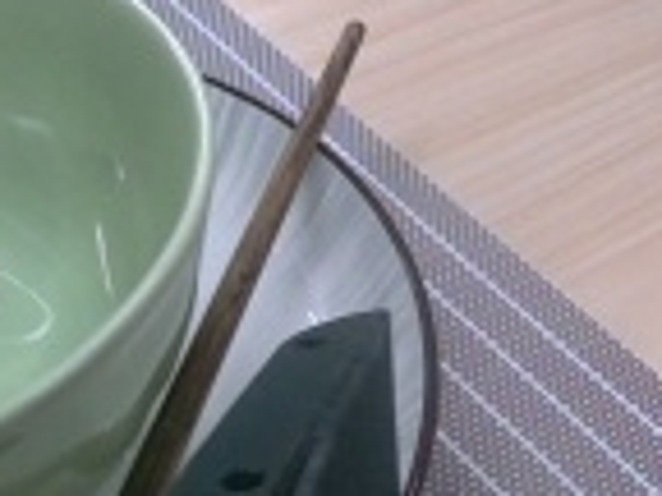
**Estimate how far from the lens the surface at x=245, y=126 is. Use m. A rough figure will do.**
Approx. 0.23 metres

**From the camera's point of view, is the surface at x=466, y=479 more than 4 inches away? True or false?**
True

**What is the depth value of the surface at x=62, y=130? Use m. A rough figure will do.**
Approx. 0.20 metres

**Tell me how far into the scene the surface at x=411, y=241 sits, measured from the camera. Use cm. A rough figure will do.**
Approx. 25 centimetres

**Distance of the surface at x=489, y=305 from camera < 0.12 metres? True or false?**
False

